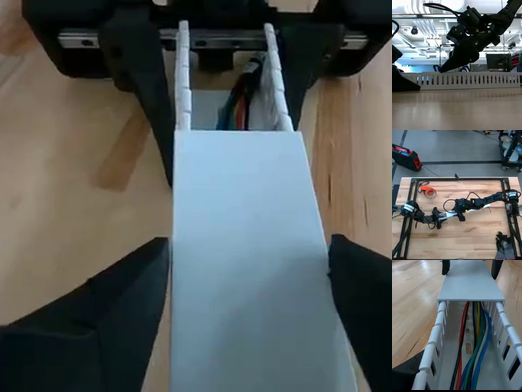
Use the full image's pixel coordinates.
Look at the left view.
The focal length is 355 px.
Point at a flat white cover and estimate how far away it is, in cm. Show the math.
Location: (244, 239)
Opposite edges: (172, 261), (327, 261)
Span in the image = 327 - 172 = 155 px
True span ~ 4.5 cm
Distance from the camera = focal length * true span / span in the image = 355 * 4.5 / 155 = 10.3 cm
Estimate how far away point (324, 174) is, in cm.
18.0
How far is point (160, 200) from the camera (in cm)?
16.9
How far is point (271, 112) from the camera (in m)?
0.15
